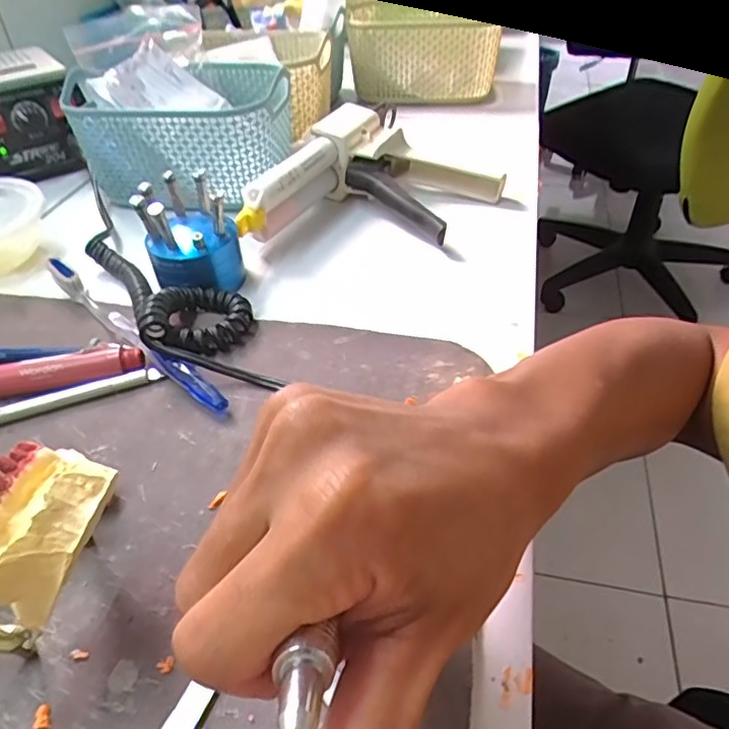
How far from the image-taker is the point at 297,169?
1.381ft

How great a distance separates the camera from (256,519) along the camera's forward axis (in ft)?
0.466

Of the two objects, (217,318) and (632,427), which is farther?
(217,318)

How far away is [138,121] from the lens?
1.420ft

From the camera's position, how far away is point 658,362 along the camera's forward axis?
30.6cm

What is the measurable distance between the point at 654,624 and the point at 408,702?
3.410 feet

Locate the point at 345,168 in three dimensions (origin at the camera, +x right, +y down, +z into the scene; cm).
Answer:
(-1.5, -15.3, 46.1)

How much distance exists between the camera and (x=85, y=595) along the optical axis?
24.0cm

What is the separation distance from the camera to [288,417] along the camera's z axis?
5.67 inches

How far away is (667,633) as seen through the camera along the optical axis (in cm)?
97.6

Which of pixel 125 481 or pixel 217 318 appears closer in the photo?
pixel 125 481

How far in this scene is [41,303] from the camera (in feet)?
1.294

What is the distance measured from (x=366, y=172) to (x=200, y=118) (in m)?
0.125

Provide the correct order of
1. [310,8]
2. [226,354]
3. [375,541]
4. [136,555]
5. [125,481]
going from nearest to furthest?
[375,541], [136,555], [125,481], [226,354], [310,8]

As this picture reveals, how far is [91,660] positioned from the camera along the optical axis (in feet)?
0.724

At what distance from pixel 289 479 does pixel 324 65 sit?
0.500m

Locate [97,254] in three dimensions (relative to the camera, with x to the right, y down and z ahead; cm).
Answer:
(-18.6, -7.7, 41.5)

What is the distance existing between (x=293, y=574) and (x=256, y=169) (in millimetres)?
393

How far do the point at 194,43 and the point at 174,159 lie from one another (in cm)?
11.8

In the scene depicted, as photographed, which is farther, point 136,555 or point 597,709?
point 597,709

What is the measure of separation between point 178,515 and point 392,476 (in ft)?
0.532

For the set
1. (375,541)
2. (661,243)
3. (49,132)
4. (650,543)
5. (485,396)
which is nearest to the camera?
(375,541)

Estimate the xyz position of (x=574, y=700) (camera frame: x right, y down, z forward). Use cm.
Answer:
(16.1, 25.8, 45.6)
